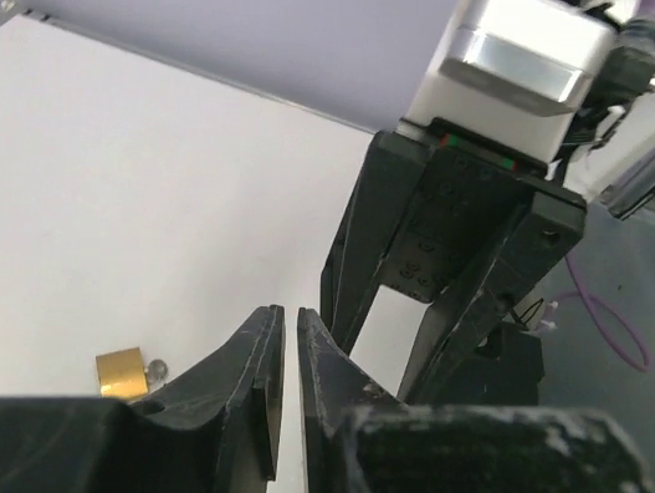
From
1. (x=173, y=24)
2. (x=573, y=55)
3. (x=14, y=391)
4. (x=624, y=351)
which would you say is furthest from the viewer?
(x=173, y=24)

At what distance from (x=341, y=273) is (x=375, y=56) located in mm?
614

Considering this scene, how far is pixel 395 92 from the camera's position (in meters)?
0.781

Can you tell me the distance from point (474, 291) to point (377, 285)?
0.131 feet

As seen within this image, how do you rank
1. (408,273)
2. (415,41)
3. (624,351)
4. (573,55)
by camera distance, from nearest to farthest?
(573,55) < (408,273) < (624,351) < (415,41)

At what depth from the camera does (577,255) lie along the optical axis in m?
0.720

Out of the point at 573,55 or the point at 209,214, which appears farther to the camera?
the point at 209,214

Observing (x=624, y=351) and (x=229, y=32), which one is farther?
(x=229, y=32)

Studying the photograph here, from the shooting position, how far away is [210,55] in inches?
31.15

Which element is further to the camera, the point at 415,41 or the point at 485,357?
the point at 415,41

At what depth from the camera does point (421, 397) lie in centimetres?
20.9

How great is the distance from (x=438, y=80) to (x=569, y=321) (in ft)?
1.819

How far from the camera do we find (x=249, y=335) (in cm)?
11.4

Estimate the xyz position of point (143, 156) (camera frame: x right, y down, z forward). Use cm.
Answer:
(-23.6, -11.6, 61.6)

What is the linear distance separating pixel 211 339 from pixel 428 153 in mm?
364

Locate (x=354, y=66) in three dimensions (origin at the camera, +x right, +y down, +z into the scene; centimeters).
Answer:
(4.2, -27.7, 76.1)

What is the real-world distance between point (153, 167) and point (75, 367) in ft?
0.903

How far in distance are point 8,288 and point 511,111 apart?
0.483m

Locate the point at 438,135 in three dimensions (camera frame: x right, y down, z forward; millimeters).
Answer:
(44, -44, 196)

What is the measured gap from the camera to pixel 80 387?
424 millimetres

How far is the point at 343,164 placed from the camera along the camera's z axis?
0.706m

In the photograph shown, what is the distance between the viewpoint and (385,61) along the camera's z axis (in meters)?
0.745

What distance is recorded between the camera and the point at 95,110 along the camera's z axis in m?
0.644
